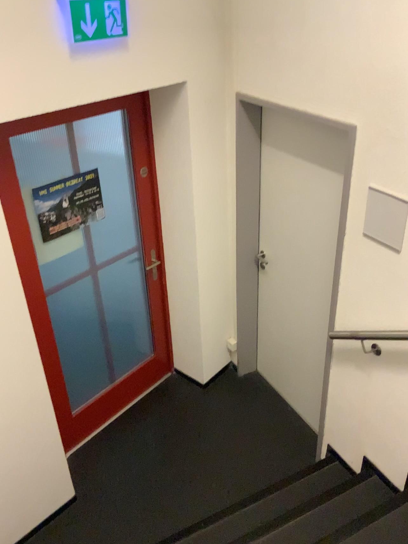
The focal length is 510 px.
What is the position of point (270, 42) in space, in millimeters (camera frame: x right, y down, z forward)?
(321, -1102, 2432)

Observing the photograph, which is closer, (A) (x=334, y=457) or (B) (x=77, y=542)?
(B) (x=77, y=542)

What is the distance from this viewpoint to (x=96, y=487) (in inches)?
117

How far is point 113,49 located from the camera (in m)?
2.22

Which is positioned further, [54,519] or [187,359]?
[187,359]

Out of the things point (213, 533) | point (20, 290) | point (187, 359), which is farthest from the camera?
point (187, 359)

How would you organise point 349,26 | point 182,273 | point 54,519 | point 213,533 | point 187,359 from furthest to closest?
point 187,359, point 182,273, point 54,519, point 213,533, point 349,26

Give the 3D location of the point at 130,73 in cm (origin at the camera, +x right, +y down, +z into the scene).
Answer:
(-34, -91, 233)

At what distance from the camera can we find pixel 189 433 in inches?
131

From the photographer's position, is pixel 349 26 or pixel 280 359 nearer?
pixel 349 26

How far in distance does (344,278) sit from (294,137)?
83 centimetres

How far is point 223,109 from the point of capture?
290 centimetres

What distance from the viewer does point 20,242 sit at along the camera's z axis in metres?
2.44

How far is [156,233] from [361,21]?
5.77ft

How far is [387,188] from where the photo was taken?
1.99 m

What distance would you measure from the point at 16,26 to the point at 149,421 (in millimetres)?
2482

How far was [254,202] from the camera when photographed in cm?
314

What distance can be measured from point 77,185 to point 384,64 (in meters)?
1.65

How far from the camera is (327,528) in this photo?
2.26m

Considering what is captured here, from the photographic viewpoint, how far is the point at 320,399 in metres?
2.81

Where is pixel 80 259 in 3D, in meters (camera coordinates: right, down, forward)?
(-0.72, -0.07, 2.95)

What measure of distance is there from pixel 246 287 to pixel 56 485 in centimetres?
167

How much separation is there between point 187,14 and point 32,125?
3.37 feet
